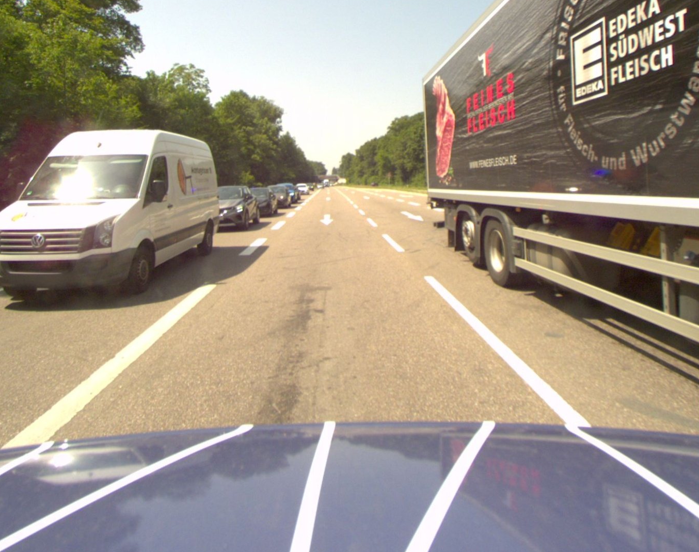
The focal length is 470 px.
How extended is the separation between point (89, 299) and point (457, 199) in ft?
20.1

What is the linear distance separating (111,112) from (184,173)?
2695 cm

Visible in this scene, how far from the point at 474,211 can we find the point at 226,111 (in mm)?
60401

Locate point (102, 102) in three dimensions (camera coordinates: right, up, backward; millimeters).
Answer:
(-16215, 11308, -28802)

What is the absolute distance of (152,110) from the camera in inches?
1584

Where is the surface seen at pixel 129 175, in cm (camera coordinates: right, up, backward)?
(-408, 187, -840)

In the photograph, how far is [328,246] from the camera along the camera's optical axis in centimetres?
1204

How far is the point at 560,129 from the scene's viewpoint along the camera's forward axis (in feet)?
14.1

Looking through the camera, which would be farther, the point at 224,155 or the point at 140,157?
the point at 224,155

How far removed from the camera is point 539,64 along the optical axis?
4530 mm

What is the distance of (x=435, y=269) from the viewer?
881 cm

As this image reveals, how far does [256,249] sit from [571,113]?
8.98m

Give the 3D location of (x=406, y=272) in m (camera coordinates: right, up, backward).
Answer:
(1.03, 0.11, -8.69)

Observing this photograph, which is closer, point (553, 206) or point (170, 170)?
point (553, 206)

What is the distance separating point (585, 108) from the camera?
3793 millimetres

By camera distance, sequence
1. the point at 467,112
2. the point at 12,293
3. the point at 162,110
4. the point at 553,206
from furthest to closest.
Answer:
the point at 162,110
the point at 467,112
the point at 12,293
the point at 553,206

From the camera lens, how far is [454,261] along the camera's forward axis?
9.53 m

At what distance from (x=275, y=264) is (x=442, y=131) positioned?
4290 millimetres

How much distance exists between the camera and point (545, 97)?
14.6 ft

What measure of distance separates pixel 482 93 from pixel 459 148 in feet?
4.76

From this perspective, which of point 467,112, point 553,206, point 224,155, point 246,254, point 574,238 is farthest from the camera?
point 224,155

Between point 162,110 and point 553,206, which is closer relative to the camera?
point 553,206

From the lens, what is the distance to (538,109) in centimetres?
466
